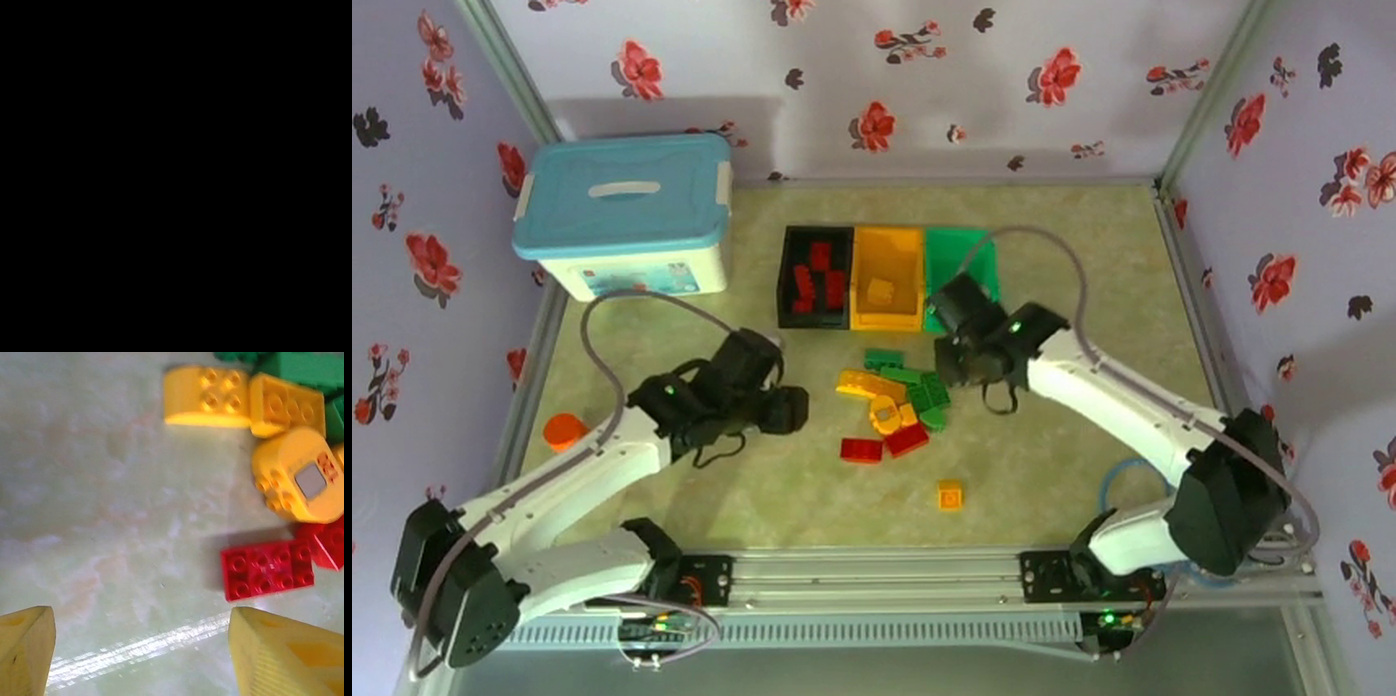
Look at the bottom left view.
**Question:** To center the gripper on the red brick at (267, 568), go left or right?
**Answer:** Right

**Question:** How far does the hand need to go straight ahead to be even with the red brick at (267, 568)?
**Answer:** 8.7 cm

